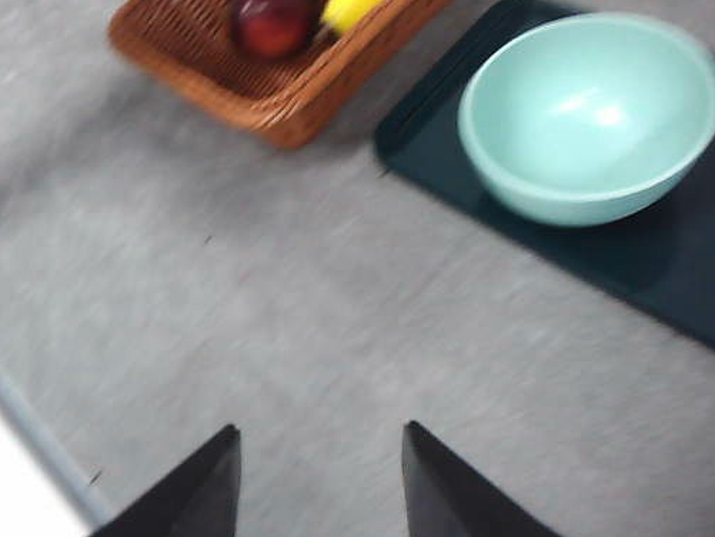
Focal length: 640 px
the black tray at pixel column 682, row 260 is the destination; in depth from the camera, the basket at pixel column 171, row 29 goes closer
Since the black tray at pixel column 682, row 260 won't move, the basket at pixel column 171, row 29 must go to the right in the image to meet it.
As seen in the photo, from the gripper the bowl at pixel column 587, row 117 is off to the right.
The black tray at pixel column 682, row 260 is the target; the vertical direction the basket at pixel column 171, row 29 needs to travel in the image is down.
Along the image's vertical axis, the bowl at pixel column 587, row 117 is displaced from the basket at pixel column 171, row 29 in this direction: down.
